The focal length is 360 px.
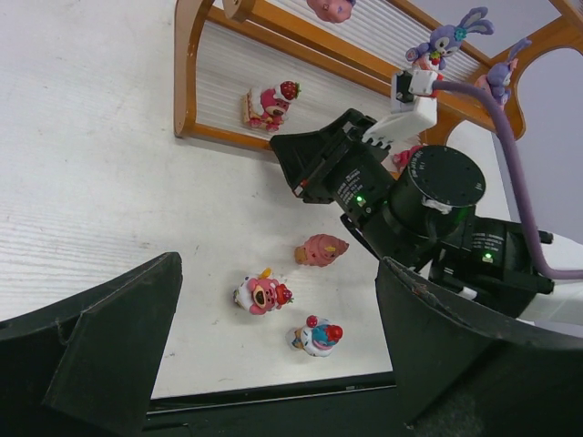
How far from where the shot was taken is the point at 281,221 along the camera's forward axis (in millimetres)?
444

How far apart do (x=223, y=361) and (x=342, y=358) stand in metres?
0.160

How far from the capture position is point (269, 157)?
18.13 inches

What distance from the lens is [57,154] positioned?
0.320 meters

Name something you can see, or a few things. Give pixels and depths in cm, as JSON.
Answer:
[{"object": "pink bear", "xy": [262, 293], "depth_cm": 33.2}]

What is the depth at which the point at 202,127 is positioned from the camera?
38.2 cm

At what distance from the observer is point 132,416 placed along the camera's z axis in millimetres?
106

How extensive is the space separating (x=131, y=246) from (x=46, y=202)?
7.8 cm

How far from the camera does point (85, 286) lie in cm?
30.5

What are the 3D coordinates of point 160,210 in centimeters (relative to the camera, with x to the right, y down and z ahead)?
(-13.0, -1.2, 36.1)

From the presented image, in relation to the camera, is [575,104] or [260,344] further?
[575,104]

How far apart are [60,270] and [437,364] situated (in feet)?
1.018

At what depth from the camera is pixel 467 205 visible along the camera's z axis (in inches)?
9.37

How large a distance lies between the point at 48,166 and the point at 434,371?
0.347 metres

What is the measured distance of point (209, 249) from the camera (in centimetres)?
38.0

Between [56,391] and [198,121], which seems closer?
[56,391]

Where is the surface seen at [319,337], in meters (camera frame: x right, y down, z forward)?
(0.030, 0.115, 0.358)
